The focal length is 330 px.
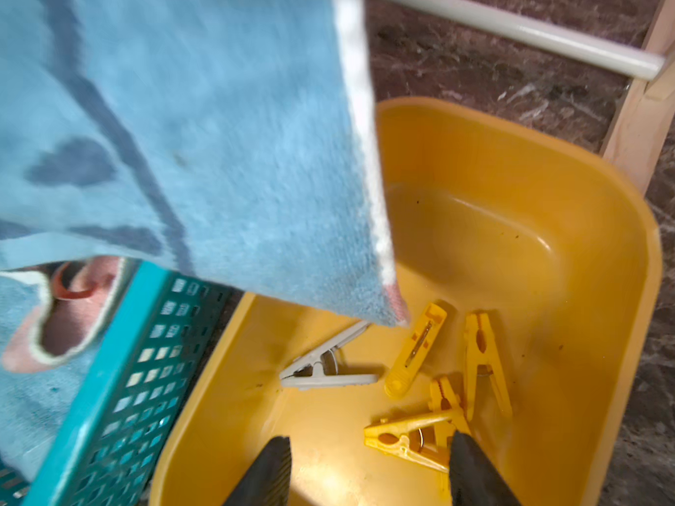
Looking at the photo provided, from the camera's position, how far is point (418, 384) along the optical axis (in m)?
0.188

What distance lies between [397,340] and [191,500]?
0.125m

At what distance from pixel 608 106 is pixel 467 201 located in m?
0.118

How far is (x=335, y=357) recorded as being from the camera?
0.655 feet

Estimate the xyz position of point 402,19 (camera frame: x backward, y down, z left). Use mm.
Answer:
(-252, -165, -51)

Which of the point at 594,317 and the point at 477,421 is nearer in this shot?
the point at 594,317

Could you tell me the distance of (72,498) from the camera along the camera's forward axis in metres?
0.119

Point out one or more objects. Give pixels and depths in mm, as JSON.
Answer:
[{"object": "mustard-yellow tray", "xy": [536, 206], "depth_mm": 180}]

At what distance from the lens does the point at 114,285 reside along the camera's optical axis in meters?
0.165

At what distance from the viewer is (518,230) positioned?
19.7cm

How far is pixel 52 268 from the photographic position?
0.176 meters

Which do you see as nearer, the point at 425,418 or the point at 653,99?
the point at 425,418

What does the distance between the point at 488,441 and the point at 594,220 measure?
4.79 inches

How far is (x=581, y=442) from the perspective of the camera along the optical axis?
124 millimetres

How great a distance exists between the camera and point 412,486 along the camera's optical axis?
17.5cm

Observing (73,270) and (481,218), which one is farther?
(481,218)

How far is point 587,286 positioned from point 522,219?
5.0 cm

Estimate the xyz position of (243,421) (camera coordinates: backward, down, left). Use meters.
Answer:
(-0.190, 0.089, 0.052)
